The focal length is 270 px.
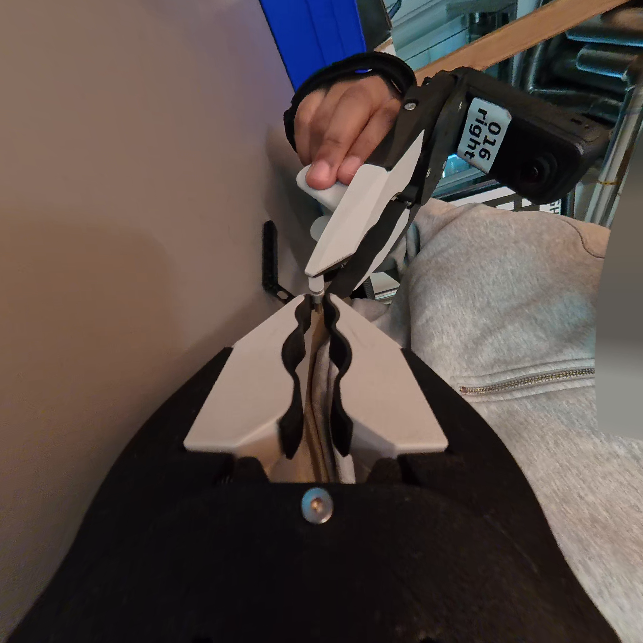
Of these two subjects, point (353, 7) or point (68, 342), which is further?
point (353, 7)

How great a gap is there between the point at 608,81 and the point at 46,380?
382.5 centimetres

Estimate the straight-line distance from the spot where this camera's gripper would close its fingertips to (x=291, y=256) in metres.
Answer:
0.098

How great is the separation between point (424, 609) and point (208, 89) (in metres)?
0.245

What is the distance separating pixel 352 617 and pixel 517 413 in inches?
9.46

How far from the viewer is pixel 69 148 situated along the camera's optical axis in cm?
8.6

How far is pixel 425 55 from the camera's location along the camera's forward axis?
15.192 ft

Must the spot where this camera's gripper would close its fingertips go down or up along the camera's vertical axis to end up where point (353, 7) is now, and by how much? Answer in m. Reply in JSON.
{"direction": "up", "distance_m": 0.342}

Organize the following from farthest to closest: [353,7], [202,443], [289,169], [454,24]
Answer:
[454,24]
[353,7]
[289,169]
[202,443]

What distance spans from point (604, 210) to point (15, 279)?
3.492 m

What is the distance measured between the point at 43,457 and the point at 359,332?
3.71 inches

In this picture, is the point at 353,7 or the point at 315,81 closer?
the point at 315,81

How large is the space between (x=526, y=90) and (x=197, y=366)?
14.927 ft

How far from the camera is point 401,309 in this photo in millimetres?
346

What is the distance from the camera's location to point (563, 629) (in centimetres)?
3.8

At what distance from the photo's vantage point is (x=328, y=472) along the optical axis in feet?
0.739

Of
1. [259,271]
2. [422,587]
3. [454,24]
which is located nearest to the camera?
[422,587]

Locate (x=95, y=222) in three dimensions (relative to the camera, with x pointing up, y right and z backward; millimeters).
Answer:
(32, -74, -88)

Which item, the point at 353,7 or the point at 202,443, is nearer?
the point at 202,443

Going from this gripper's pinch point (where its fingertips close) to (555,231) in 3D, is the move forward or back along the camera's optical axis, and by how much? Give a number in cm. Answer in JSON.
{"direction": "forward", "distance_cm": 14.3}

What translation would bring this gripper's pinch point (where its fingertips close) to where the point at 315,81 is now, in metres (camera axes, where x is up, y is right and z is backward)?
(0.148, -0.004, -0.029)

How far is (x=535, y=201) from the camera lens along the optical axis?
18.1 cm

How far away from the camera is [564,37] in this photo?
2.596 metres

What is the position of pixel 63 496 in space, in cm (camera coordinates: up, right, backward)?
(-4.3, -6.4, -6.7)

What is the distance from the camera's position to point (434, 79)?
0.148m

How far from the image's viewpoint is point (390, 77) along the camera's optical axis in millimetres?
169

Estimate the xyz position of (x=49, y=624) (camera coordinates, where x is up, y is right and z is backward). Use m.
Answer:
(-0.045, -0.041, -0.040)
